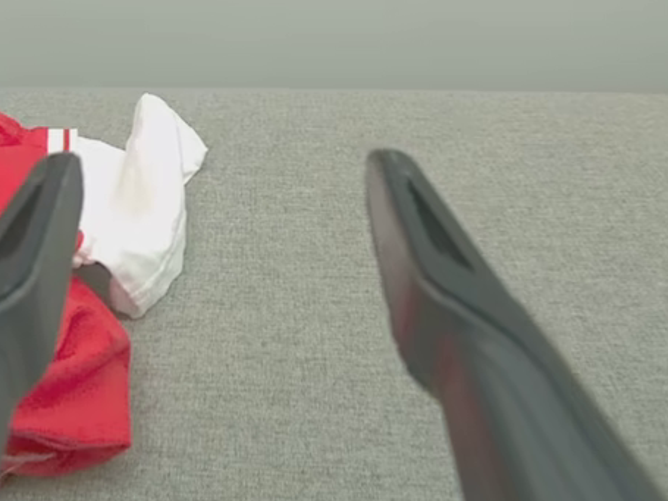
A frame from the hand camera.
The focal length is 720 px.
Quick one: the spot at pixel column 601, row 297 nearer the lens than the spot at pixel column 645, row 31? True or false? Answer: true
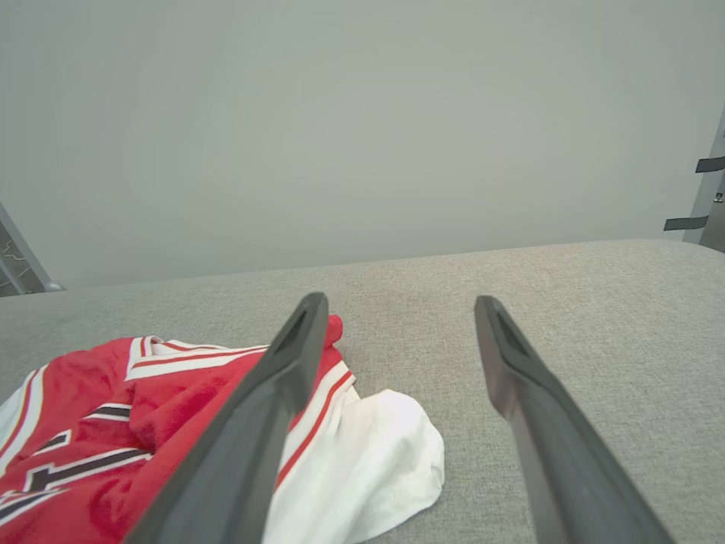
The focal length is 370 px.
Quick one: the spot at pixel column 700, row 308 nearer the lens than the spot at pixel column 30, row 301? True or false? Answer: true
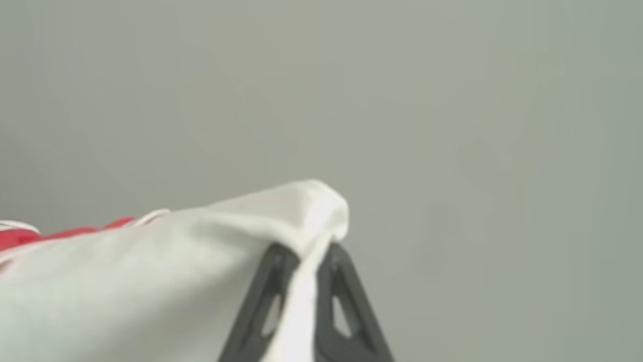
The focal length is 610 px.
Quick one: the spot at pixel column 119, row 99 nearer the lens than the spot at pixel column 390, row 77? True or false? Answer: false
